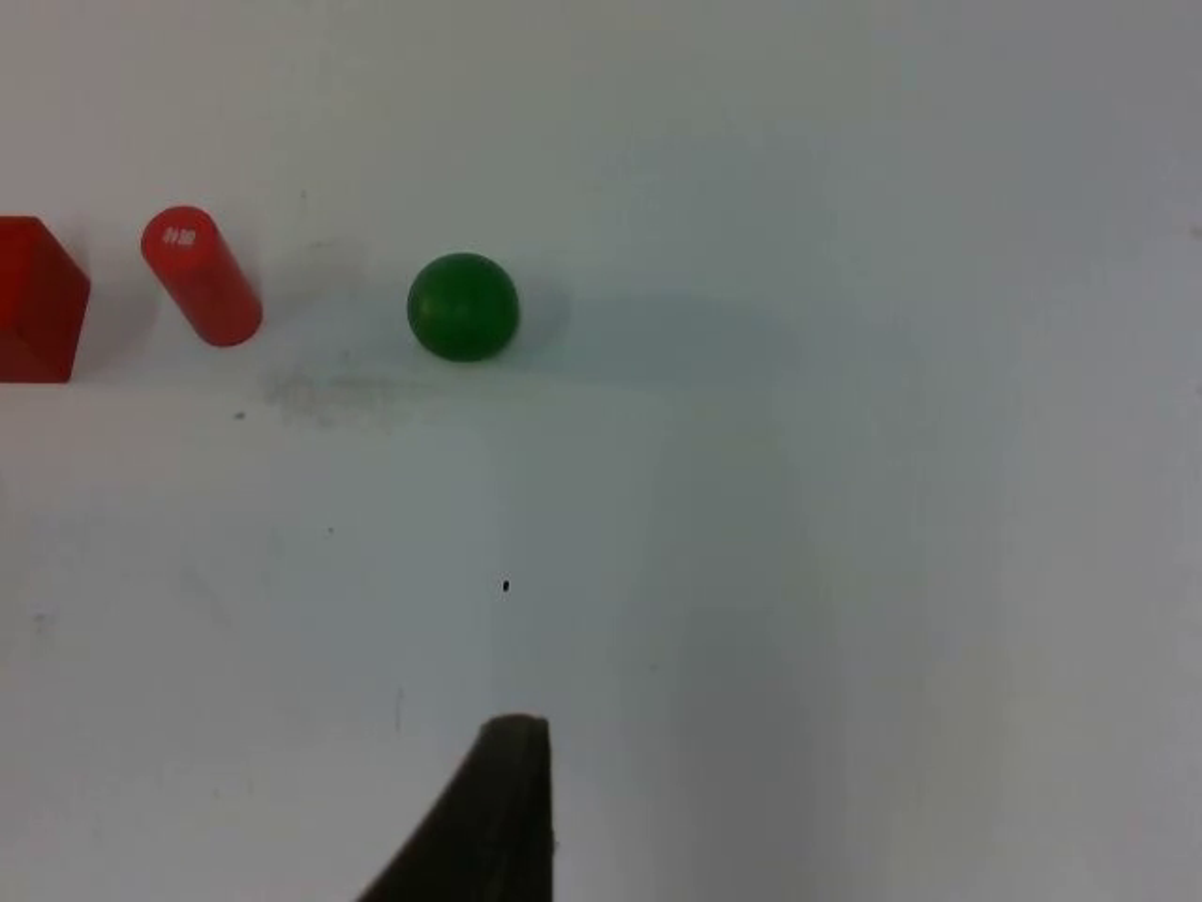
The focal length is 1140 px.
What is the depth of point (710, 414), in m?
0.47
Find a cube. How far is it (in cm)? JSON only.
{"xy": [32, 299], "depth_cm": 44.1}
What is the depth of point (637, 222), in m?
0.50
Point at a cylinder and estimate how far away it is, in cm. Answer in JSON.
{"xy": [203, 280], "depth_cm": 43.6}
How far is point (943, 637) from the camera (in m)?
0.43
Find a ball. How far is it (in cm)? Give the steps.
Pixel: (461, 307)
Endpoints: (406, 307), (519, 307)
Span in pixels = 519 − 406 = 113 px
Actual span ≈ 4.4 cm
Distance = focal length × actual span / span in pixels = 1140 × 4.4 / 113 = 44.4 cm
